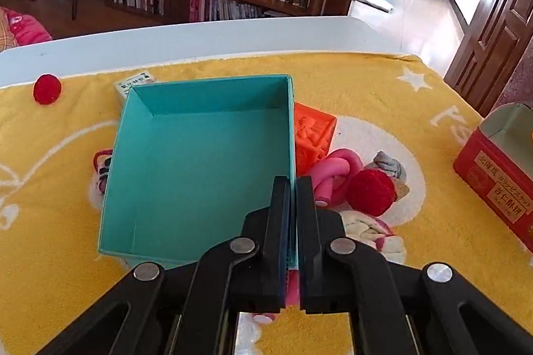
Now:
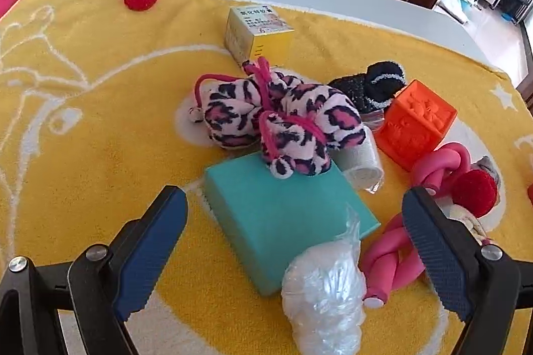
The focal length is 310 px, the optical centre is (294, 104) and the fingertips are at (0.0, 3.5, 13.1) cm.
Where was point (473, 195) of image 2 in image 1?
[363, 196]
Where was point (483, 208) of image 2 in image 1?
[377, 206]
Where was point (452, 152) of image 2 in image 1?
[336, 160]
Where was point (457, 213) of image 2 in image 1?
[347, 218]
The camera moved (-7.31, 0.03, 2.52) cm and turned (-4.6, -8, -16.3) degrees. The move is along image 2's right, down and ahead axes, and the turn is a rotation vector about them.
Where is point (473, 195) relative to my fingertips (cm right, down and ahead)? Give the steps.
Match in image 1: (363, 196)
Lens distortion: too large to triangulate
Estimated depth ~ 20.8 cm
Right of the camera ~ 14.2 cm
Down from the camera ~ 7.2 cm
From the fingertips = (right, down, depth) - fingertips = (14.2, 7.2, 20.8) - (0.0, 3.5, 13.1) = (14.2, 3.7, 7.7) cm
Between the fingers? no
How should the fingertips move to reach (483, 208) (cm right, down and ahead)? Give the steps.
Match in image 1: (377, 206)
Lens distortion: too large to triangulate
Estimated depth ~ 20.7 cm
Right of the camera ~ 15.4 cm
Down from the camera ~ 8.4 cm
From the fingertips = (right, down, depth) - fingertips = (15.4, 8.4, 20.7) - (0.0, 3.5, 13.1) = (15.4, 4.9, 7.6) cm
Between the fingers? no
